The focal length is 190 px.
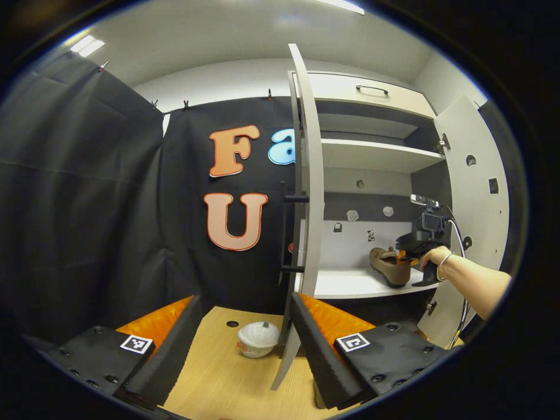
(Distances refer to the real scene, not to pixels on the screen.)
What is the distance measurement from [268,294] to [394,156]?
91.1 cm

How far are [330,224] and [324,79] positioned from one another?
2.092ft

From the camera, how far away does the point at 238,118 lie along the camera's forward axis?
0.98 meters

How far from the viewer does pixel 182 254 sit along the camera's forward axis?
0.93 metres

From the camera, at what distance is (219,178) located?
95.3 centimetres

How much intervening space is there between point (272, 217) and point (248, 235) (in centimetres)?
15.7

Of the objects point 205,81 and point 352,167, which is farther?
point 205,81

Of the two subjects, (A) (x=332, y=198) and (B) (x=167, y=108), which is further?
(B) (x=167, y=108)

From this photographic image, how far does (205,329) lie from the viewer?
615 millimetres

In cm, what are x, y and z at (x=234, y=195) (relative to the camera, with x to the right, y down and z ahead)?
(-23.1, -8.8, 93.6)

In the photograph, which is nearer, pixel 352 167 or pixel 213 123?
pixel 352 167

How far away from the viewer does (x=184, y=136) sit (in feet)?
3.22

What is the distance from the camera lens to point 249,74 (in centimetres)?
107.1

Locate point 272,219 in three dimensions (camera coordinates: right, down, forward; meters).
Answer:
(-0.038, 0.050, 0.915)

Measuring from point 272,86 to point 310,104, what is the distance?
3.669ft

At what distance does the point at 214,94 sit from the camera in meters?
1.07

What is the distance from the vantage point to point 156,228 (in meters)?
0.90

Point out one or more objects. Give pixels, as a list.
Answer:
- wooden floor [221, 373]
